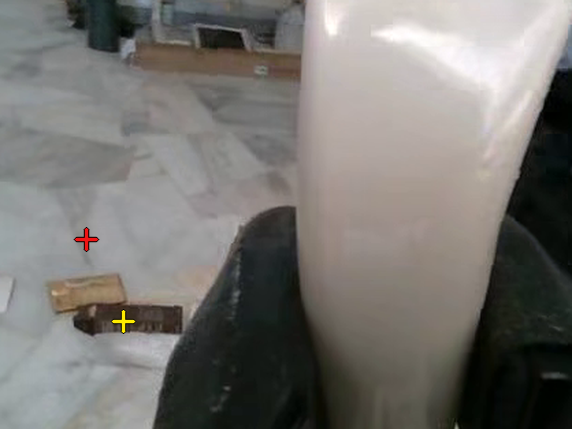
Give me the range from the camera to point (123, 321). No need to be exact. around 41 inches
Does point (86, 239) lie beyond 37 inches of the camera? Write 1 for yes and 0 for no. 1
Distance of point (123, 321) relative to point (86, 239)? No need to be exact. around 13 inches
